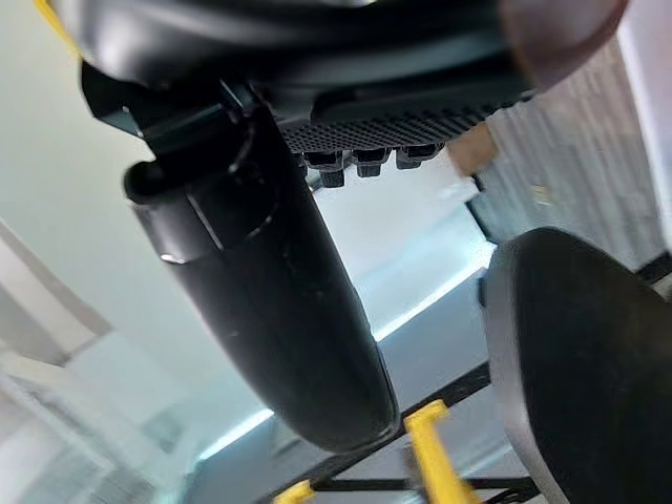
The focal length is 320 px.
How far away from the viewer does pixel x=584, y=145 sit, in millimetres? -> 1026 mm
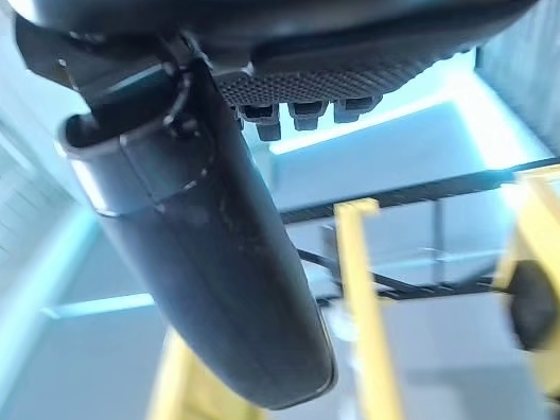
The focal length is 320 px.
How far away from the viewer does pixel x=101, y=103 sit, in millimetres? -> 51 mm
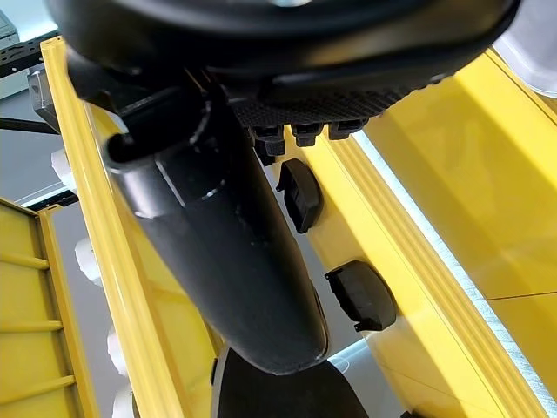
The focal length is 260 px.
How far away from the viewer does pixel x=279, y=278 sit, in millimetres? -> 71 mm
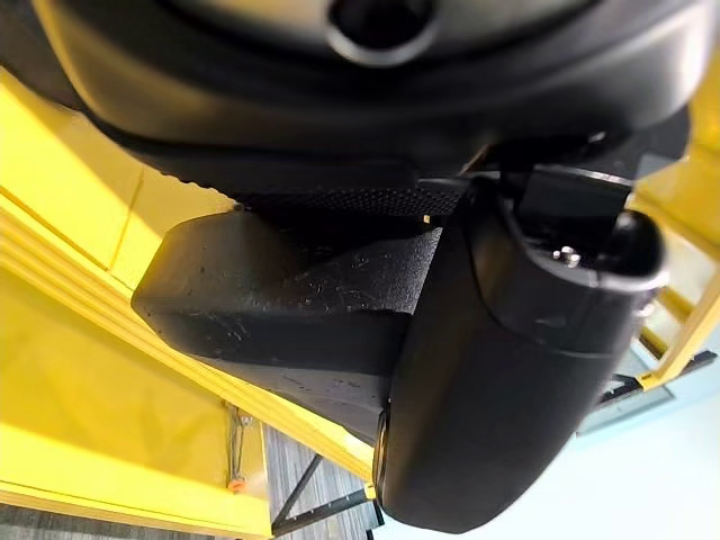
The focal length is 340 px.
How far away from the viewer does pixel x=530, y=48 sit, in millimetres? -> 51 mm
